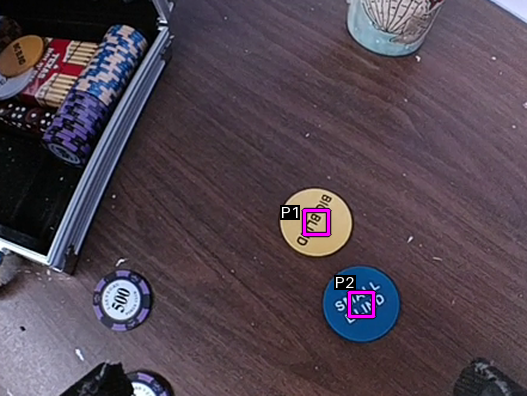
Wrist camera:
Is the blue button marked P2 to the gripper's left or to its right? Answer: It's right for the blue button marked P2.
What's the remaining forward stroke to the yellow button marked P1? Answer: Approximately 17.0 cm.
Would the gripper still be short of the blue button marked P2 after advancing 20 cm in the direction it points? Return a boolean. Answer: false
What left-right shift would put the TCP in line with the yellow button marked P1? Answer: Roughly 1.7 cm to the right.
